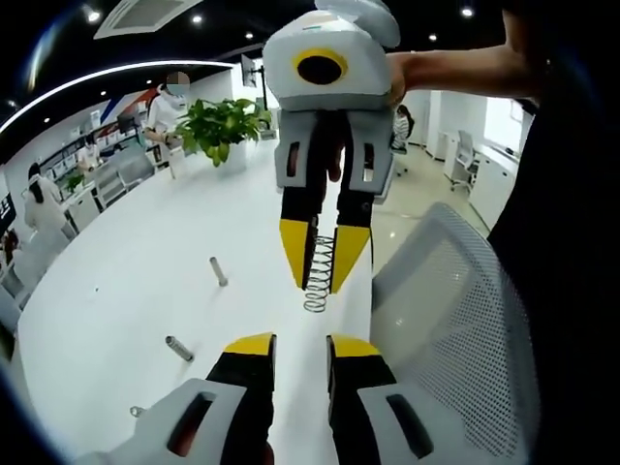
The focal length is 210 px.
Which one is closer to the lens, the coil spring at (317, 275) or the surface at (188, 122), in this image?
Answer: The coil spring at (317, 275) is the nearer one.
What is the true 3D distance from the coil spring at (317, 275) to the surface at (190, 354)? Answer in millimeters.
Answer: Straight line: 221 mm.
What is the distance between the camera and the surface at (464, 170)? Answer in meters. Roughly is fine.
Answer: Around 2.33 m.
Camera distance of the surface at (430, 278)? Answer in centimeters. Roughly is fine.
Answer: 23 cm, roughly.
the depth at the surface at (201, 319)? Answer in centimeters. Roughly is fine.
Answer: That's 27 cm.
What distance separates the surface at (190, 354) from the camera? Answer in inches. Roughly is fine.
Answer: About 9 in from the camera.
